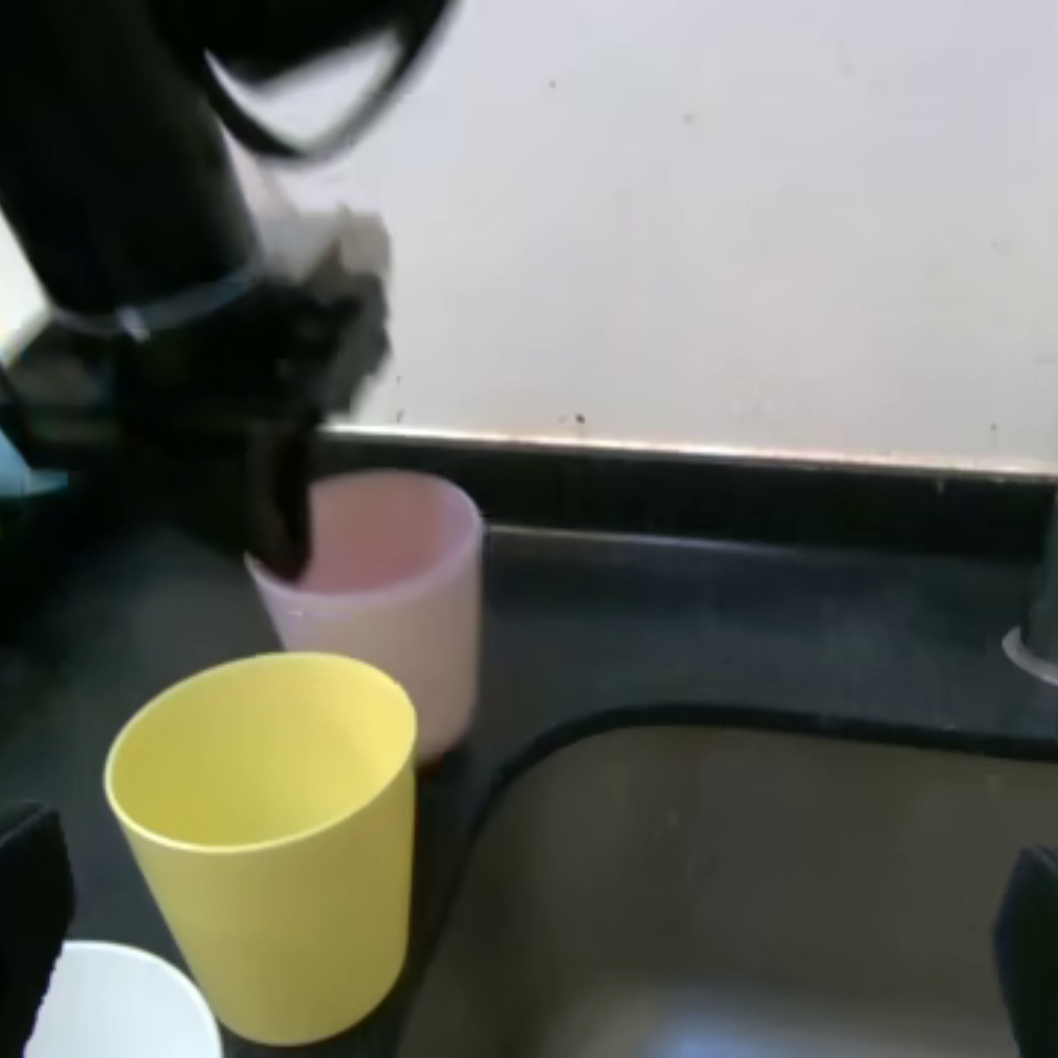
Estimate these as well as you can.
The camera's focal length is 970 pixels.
grip width for the yellow cup at x=260, y=762 ... 67 mm
the yellow cup at x=260, y=762 distance to camera ... 280 mm
the yellow cup at x=260, y=762 tip-to-tip length ... 100 mm
